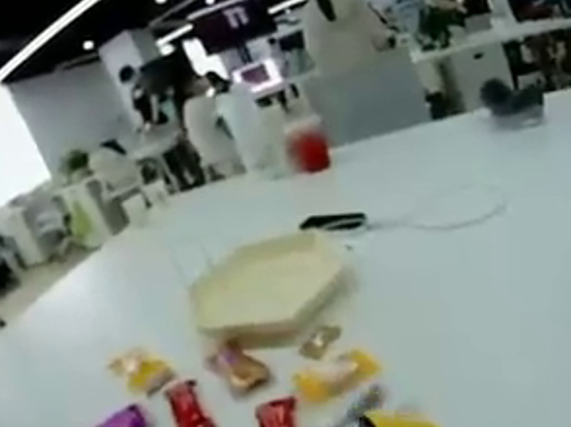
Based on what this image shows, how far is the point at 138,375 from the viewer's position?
1.356 feet

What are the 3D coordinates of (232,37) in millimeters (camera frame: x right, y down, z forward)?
(-339, -1319, 2883)

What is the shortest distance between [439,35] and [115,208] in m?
3.327

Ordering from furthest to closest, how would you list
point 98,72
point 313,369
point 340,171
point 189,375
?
point 98,72
point 340,171
point 189,375
point 313,369

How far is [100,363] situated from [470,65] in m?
2.722

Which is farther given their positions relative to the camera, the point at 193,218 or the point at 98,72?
the point at 98,72

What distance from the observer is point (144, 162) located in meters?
3.698

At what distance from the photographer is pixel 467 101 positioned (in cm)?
256.4

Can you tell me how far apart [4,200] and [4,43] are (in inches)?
81.14

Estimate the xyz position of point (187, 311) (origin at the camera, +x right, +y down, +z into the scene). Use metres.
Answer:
(-0.134, 0.137, 0.551)

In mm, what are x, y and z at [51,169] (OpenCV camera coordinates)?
(-3164, -639, 4961)

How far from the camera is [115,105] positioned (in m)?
5.796

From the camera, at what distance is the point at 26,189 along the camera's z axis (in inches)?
183.28

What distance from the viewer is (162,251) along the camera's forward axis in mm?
833

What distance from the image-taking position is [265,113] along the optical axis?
38.58 inches

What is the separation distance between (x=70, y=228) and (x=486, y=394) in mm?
4435

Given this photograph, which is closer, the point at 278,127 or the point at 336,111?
the point at 278,127

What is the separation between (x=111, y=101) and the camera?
18.949 ft

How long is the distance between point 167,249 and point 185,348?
394 mm

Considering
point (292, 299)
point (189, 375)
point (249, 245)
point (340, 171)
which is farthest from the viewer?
point (340, 171)

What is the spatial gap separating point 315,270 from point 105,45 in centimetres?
627.1

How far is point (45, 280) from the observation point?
3.412 metres
